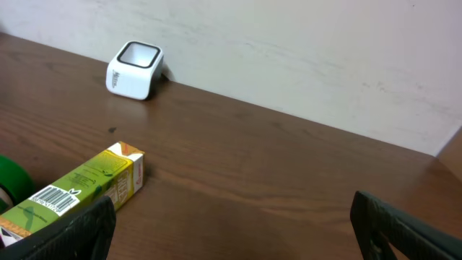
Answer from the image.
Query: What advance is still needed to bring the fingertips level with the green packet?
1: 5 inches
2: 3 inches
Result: 1
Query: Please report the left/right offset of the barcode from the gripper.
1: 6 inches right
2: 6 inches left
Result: 2
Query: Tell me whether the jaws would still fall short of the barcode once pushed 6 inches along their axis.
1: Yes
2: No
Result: 2
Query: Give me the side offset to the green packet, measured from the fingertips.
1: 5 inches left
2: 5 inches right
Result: 1
